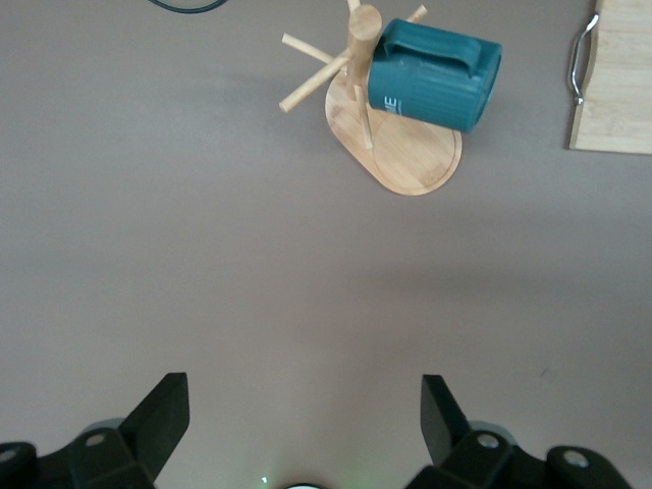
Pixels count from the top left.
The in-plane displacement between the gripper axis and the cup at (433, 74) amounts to 95 millimeters right and 189 millimeters up.
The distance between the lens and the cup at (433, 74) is 319 millimeters.
